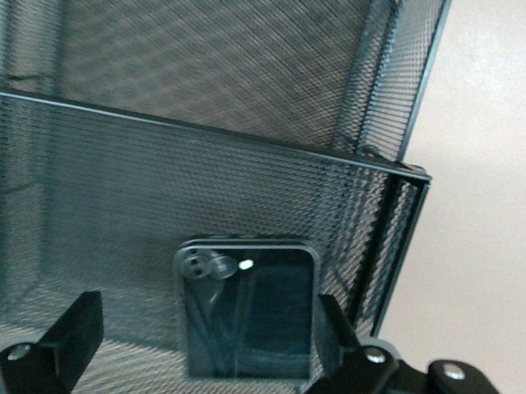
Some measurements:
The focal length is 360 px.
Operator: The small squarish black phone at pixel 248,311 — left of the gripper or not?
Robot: No.
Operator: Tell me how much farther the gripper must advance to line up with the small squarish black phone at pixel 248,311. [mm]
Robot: 32
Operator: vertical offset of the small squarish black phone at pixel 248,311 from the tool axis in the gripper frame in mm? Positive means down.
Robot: 21
